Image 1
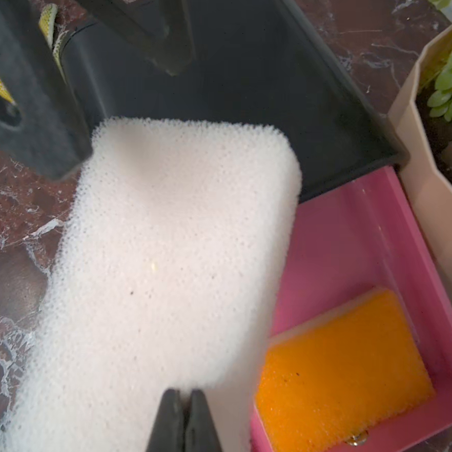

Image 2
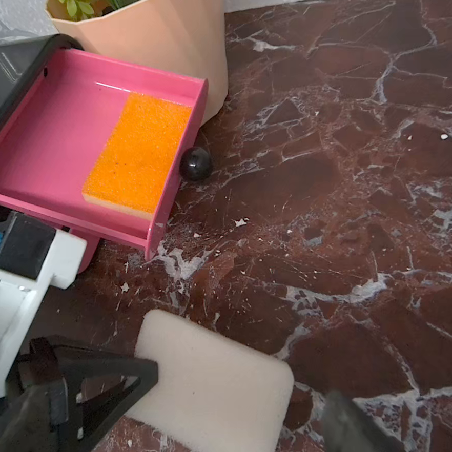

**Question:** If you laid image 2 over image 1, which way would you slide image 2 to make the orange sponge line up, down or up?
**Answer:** Down.

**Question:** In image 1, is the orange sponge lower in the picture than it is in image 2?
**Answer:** Yes.

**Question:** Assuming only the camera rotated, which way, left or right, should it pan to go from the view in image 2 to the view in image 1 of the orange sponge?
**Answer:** Left.

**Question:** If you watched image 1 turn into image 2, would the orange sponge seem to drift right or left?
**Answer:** Left.

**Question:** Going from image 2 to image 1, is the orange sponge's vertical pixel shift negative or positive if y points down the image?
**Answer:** Positive.

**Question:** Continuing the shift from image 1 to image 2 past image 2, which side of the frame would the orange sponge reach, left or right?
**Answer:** Left.

